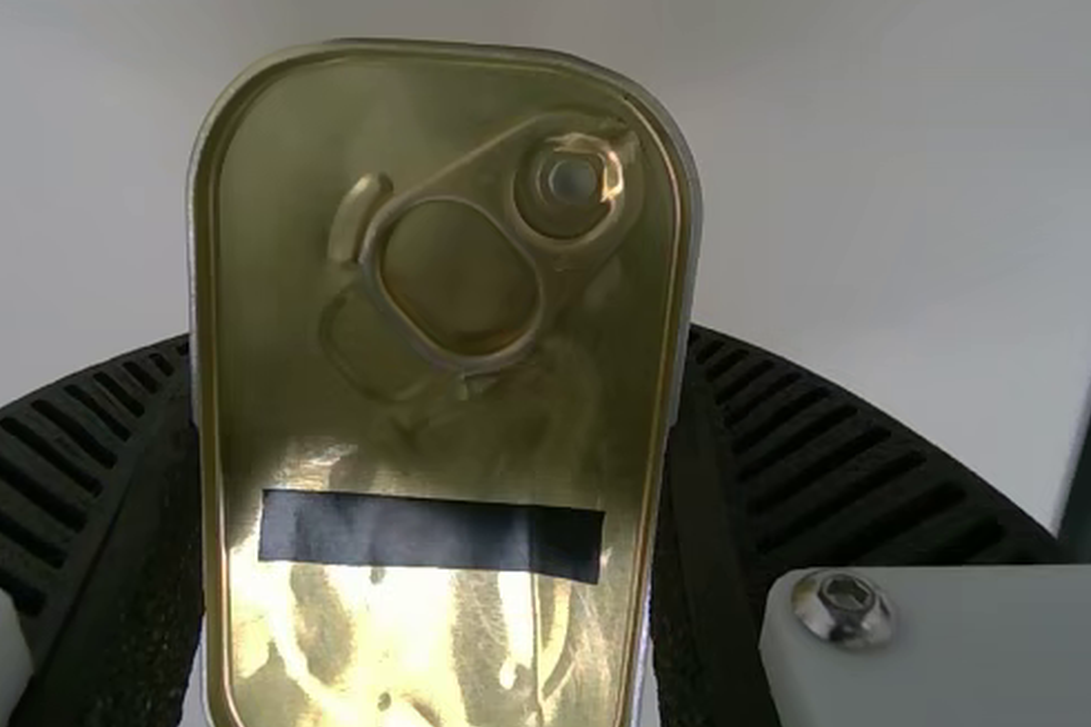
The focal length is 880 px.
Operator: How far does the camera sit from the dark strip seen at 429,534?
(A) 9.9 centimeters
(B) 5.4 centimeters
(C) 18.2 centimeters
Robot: (A) 9.9 centimeters
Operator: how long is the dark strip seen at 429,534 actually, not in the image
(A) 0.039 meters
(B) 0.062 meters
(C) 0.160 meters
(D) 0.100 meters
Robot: (A) 0.039 meters
